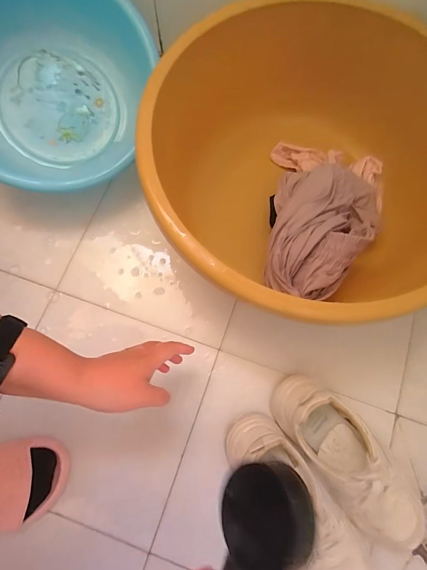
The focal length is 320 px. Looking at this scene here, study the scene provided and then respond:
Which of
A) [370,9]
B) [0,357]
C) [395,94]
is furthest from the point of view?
[395,94]

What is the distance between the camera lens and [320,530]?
387 mm

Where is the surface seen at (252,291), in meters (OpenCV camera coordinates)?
(0.043, 0.007, 0.349)

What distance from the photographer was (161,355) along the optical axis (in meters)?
0.384

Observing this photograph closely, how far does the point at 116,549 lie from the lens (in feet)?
1.461

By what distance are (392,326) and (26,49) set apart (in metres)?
0.794

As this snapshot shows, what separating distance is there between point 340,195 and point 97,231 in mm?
413

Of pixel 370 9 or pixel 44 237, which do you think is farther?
pixel 44 237

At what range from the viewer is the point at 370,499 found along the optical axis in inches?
15.61

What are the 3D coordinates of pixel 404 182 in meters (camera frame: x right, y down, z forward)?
(0.340, -0.181, 0.562)

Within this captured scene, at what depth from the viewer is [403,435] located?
49.5 cm

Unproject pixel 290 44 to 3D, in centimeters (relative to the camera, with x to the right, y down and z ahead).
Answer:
(11.7, -36.2, 47.7)

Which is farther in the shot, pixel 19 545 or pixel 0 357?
pixel 19 545

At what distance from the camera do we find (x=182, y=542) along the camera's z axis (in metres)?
0.442

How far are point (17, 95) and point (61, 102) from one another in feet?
0.240

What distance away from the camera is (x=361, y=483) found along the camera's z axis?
1.293ft

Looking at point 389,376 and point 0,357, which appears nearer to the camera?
point 0,357

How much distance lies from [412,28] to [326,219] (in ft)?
0.936

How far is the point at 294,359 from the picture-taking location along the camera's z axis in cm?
51.5

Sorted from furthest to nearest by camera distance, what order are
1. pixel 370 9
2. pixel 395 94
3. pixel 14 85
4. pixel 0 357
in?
1. pixel 14 85
2. pixel 395 94
3. pixel 370 9
4. pixel 0 357

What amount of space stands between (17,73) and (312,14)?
50.0cm

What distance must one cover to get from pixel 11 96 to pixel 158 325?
48.9 cm

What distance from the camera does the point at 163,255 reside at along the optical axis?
0.551 metres
